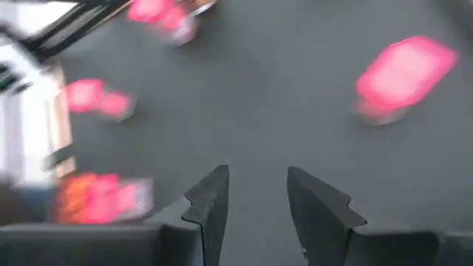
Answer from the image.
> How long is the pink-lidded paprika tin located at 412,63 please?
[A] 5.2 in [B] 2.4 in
[A] 5.2 in
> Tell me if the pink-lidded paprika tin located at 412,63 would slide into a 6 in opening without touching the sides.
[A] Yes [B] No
[A] Yes
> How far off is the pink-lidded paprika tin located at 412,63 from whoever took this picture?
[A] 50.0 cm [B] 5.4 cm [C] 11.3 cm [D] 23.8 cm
[D] 23.8 cm
